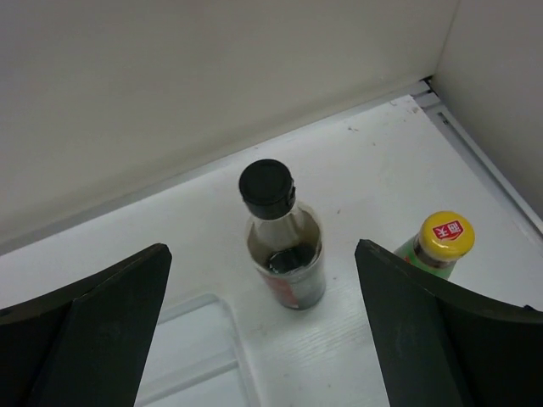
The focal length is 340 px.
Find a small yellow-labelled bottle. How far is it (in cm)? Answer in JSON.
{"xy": [444, 239], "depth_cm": 21.8}
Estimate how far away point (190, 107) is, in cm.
42.5
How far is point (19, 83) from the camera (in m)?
0.324
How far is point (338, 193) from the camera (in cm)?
45.9
